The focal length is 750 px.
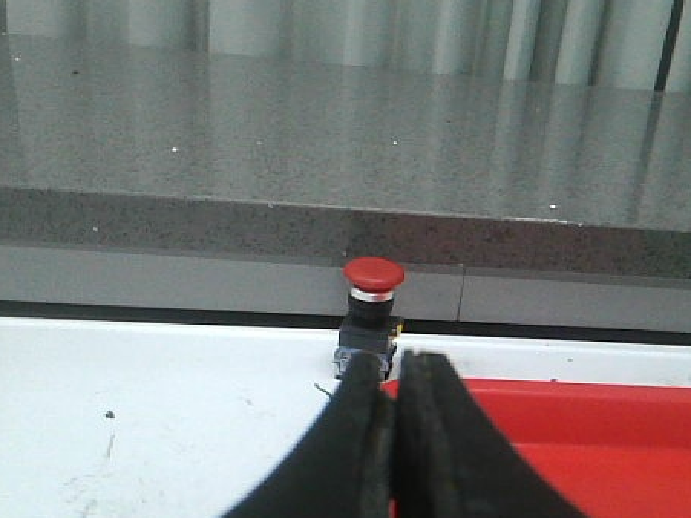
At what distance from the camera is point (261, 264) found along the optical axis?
1.768 feet

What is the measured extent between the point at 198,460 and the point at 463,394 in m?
0.336

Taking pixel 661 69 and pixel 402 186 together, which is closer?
pixel 402 186

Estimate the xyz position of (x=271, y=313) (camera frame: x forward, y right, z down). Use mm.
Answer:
(570, -55, 41)

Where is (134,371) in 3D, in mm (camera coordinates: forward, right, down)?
(491, -133, 71)

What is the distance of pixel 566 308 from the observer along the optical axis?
22.02 inches

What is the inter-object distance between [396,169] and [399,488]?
511mm

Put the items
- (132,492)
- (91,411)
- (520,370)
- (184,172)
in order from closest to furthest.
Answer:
(132,492), (91,411), (520,370), (184,172)

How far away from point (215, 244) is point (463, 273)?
0.582 feet

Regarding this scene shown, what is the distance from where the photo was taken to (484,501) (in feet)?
0.248

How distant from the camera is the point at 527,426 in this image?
43.2 centimetres

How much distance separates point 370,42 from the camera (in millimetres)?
968

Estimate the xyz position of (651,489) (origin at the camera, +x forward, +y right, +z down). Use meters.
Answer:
(0.401, 0.165, 0.124)

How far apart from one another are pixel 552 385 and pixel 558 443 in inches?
1.30

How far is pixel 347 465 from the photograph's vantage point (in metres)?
0.085

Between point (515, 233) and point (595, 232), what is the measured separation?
2.23 inches

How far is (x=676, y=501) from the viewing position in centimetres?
39.3

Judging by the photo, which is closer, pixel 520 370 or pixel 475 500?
pixel 475 500

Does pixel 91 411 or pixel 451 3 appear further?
pixel 451 3

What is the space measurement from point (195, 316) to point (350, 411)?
47.5 centimetres

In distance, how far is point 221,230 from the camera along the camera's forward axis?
20.62 inches

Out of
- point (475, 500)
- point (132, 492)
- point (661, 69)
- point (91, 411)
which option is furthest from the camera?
point (661, 69)

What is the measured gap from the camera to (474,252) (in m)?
0.531
